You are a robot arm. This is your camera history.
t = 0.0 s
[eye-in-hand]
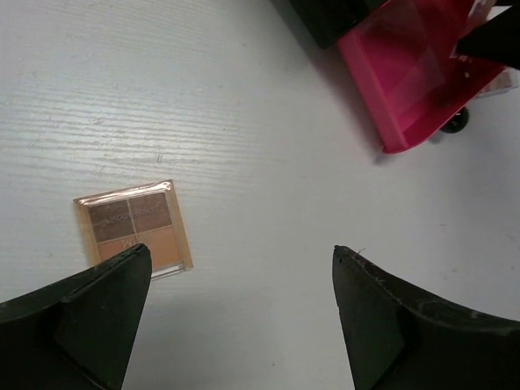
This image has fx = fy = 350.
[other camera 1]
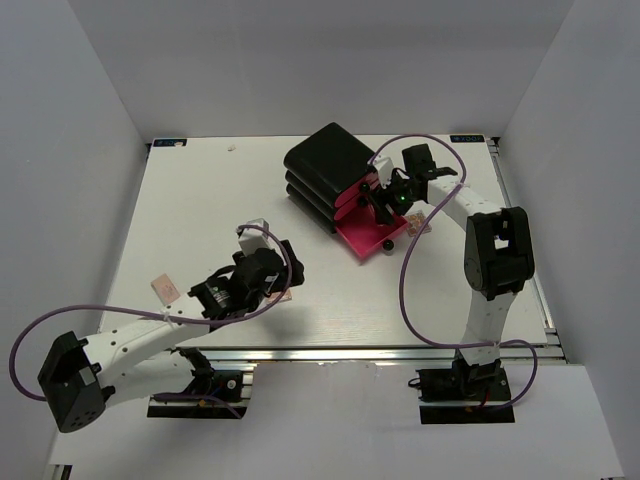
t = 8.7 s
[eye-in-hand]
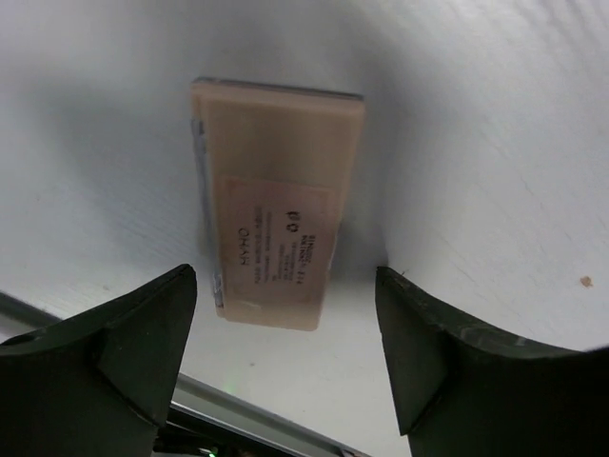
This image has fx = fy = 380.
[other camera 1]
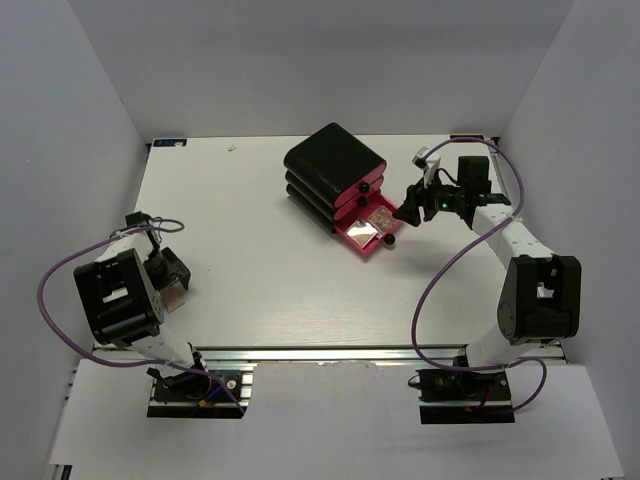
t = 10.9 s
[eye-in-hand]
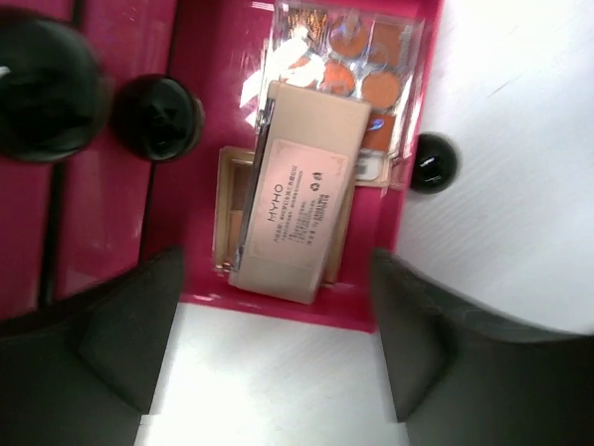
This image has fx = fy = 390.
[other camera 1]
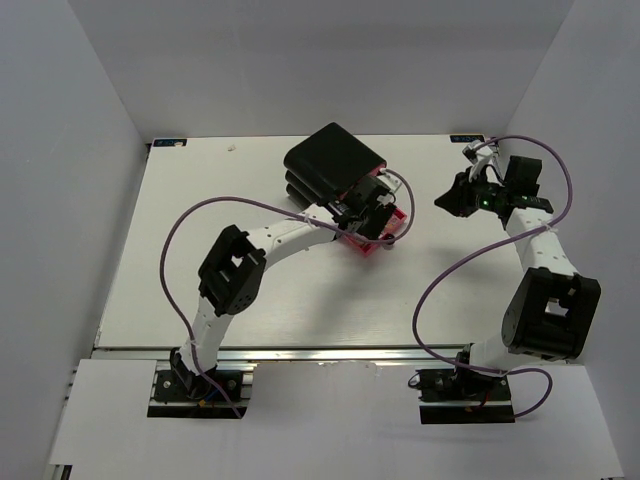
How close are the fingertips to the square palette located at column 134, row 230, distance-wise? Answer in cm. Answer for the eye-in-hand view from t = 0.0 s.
Roughly 12.3 centimeters.
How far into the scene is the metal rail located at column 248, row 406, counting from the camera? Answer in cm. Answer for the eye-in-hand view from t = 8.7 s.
I'd say 25.8 centimeters.
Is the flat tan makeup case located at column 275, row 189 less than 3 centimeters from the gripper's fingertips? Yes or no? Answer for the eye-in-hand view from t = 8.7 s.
No.
